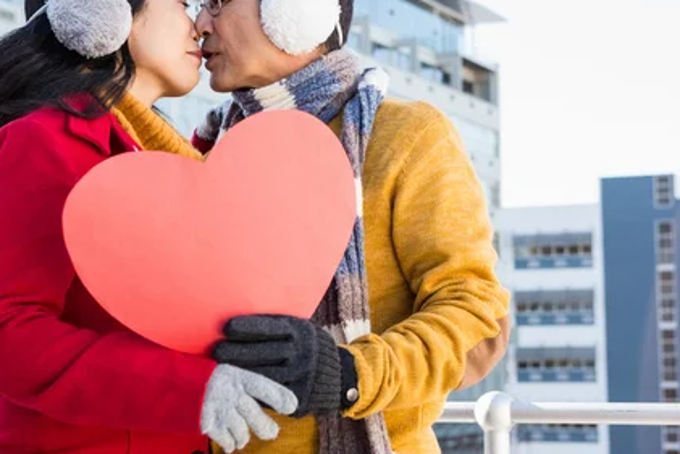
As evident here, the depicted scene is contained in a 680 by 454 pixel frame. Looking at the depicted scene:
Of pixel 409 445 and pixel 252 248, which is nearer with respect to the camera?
pixel 252 248

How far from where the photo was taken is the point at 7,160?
1509 millimetres

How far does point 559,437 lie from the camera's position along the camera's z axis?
5744cm

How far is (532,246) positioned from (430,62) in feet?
44.9

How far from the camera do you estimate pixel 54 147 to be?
5.01ft

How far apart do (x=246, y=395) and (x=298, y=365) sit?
0.20ft

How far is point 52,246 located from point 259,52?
46 centimetres

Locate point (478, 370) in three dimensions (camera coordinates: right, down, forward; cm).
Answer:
(17, 17, 165)

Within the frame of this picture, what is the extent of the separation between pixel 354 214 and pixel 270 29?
365 mm

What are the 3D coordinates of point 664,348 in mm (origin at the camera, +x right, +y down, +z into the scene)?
(14286, 5329, 59641)

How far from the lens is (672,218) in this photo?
5907cm

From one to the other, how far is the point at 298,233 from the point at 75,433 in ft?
1.20

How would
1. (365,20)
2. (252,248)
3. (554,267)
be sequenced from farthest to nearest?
1. (554,267)
2. (365,20)
3. (252,248)

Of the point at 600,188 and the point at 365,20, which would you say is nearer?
the point at 365,20

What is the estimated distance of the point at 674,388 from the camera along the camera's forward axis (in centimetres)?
5944

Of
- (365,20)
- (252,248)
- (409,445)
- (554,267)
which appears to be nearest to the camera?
(252,248)

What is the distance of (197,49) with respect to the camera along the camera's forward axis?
1.81m

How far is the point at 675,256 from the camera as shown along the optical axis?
5896 cm

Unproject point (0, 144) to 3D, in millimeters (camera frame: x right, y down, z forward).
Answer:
(-388, -94, 1549)

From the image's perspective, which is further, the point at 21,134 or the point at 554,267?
the point at 554,267

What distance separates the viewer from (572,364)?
59.3 m

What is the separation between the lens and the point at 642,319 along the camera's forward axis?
59.0 meters

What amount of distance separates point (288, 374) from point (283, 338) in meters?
0.04
